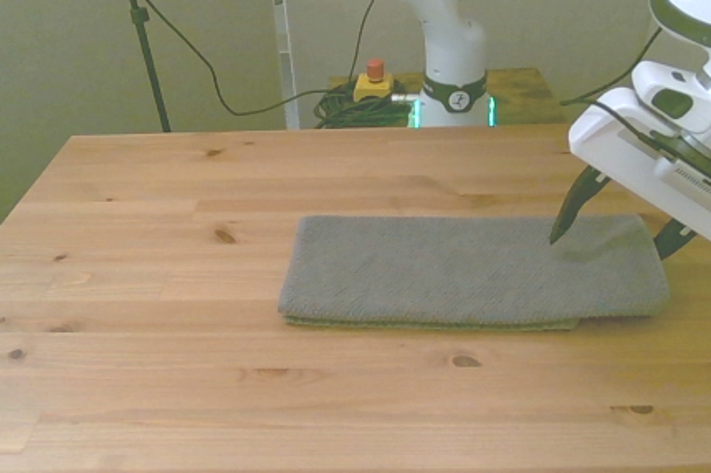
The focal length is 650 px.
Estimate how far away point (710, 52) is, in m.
0.571
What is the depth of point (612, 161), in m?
0.616
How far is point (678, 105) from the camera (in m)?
0.563
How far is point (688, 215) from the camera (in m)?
0.622
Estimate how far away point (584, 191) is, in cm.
64.4
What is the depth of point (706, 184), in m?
0.607
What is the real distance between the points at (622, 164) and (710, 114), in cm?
8.9
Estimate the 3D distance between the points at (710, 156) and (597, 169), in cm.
9.7
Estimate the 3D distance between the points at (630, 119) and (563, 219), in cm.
12.5
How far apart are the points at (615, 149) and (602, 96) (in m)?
0.052
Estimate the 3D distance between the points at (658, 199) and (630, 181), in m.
0.033
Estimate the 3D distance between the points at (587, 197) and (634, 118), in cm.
9.5
